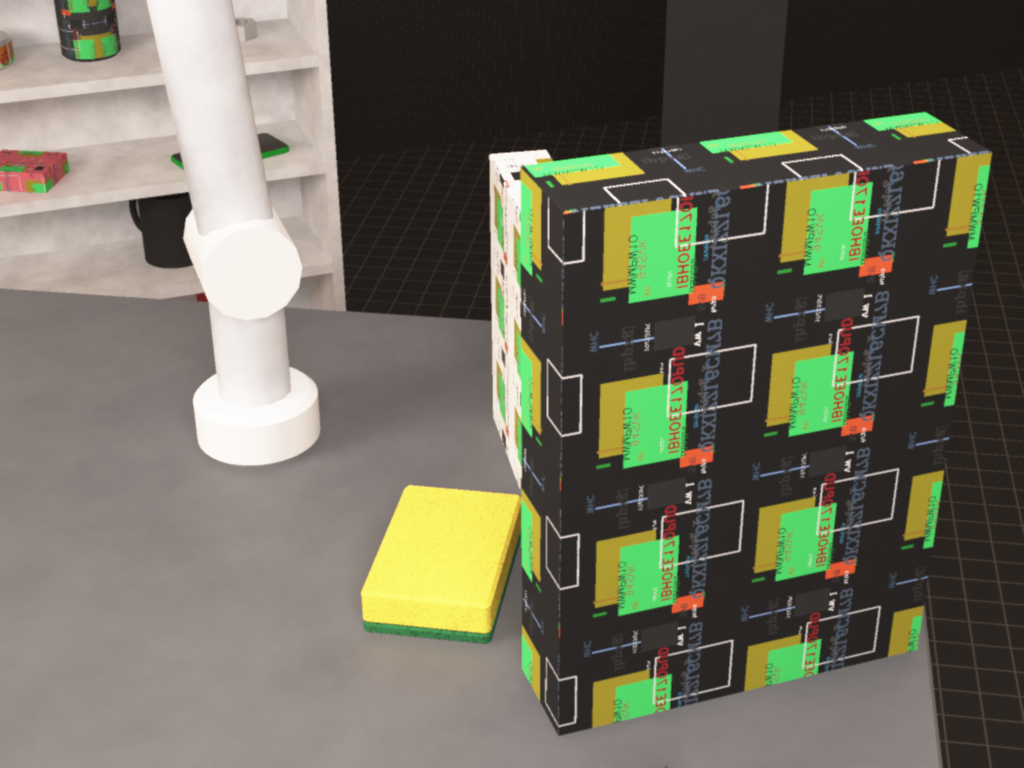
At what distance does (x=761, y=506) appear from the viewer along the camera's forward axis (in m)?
0.73

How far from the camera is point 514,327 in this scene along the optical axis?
90.7 cm

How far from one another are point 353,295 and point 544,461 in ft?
6.86

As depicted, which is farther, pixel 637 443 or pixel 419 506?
pixel 419 506

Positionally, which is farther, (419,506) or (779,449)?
(419,506)

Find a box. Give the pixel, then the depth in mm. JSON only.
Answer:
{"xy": [736, 407], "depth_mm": 699}

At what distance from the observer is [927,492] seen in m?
0.76

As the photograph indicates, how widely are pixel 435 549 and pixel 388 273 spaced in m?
2.02

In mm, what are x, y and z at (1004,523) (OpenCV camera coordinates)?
(665, 188, 2147)

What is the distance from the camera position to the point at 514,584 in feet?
2.83

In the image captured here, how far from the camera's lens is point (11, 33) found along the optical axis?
205.1cm

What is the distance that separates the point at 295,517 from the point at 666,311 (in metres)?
0.34

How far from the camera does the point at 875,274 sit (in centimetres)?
69.0

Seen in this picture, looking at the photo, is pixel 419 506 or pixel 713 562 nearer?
pixel 713 562

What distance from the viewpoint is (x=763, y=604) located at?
0.76 m

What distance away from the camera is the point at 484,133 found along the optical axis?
11.228 ft

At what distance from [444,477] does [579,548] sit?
10.27 inches

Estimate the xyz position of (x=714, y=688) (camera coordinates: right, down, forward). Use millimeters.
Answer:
(99, 149, 777)
